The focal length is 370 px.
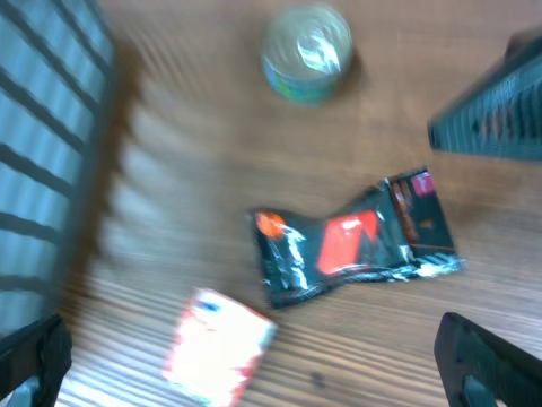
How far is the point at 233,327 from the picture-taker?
0.26 meters

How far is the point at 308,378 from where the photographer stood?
0.892ft

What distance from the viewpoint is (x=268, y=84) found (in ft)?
1.10

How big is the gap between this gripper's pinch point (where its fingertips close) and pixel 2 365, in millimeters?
54

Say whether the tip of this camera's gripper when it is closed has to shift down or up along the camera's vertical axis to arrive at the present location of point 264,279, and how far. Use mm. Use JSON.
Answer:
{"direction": "down", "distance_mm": 23}

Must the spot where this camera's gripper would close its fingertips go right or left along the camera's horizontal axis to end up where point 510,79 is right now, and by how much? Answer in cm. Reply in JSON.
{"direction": "right", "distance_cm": 11.1}

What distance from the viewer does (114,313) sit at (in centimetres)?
29.0

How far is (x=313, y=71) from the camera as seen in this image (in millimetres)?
301

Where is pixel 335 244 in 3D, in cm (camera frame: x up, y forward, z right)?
(-3.1, 27.7, 4.8)

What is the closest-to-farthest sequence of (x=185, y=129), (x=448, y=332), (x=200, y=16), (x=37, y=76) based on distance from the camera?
(x=448, y=332) → (x=37, y=76) → (x=185, y=129) → (x=200, y=16)

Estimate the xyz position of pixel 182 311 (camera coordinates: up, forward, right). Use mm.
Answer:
(-86, 288, -71)

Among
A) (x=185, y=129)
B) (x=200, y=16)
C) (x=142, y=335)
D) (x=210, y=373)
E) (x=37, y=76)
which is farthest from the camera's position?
(x=200, y=16)

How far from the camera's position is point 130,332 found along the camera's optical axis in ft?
0.94

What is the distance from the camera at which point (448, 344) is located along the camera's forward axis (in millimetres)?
91

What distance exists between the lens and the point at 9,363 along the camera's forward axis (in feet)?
0.23

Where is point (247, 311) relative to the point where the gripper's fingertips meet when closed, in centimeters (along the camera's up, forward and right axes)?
(-4.4, 16.8, -1.1)

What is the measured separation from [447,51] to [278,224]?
0.22 meters

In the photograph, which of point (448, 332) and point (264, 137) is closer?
point (448, 332)

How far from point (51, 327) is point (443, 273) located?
27.5 centimetres

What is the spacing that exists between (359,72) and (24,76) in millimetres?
262

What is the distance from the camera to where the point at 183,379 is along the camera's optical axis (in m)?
0.25

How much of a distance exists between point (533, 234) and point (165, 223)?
294mm

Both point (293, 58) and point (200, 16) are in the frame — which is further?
point (200, 16)

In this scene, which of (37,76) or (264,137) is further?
(264,137)

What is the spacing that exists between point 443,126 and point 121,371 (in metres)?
0.28

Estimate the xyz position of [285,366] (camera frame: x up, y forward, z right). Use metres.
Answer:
(-0.123, 0.275, 0.010)

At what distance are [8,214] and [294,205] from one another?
201 mm
